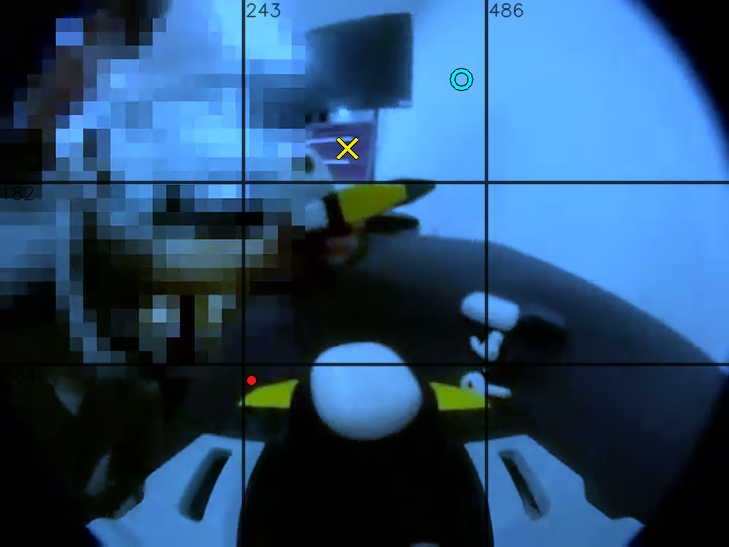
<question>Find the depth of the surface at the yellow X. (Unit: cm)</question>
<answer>That's 67.9 cm.</answer>
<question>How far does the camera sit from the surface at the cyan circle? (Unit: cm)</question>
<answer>Roughly 68.6 cm.</answer>
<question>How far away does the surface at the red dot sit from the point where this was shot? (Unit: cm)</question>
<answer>The surface at the red dot sits about 12.6 cm away.</answer>
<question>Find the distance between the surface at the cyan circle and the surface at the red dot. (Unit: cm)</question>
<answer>I'd say 114.1 cm.</answer>
